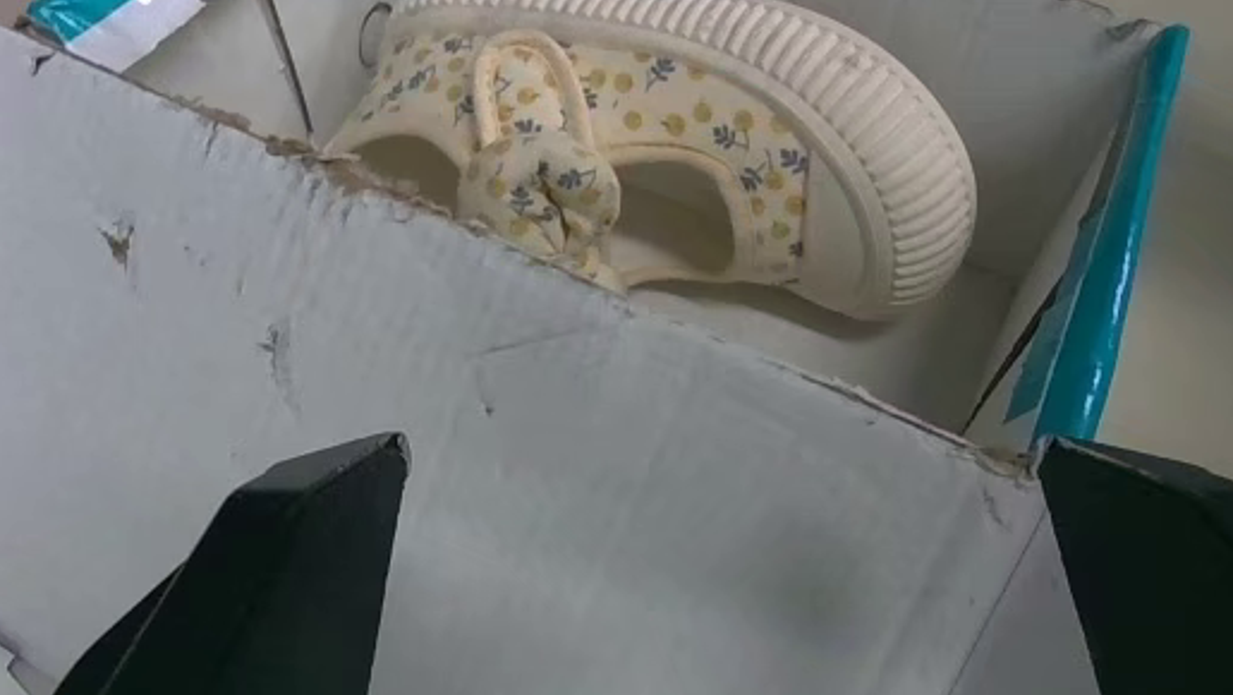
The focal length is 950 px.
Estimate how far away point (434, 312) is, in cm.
15.2
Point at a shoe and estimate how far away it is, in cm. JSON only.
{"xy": [535, 89], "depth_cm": 22.0}
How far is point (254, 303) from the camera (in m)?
0.159
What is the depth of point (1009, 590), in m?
0.134
